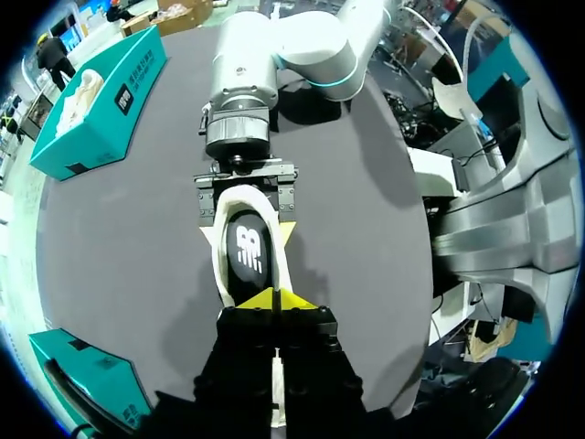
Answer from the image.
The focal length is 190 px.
What depth does the camera see the dark insole at <248, 257> at? Round it.
=> It's 0.23 m away.
0.1 m — is point <223, 163> closer than that to the camera? Yes or no?
=> no
Estimate the camera's range to point <158, 326>. Round it.
=> Somewhere near 0.23 m.
From where this photo was taken, how far away is point <178, 101>? Round it.
=> It's roughly 0.32 m from the lens.
Depth to point <248, 264>, please. Round it.
=> 0.23 m or so.
Give the depth of point <202, 133> relative to the camera. Round it.
=> Roughly 0.23 m.
Work out how far point <257, 167> is from the camera's viewpoint. Round it.
=> 0.23 m or so.
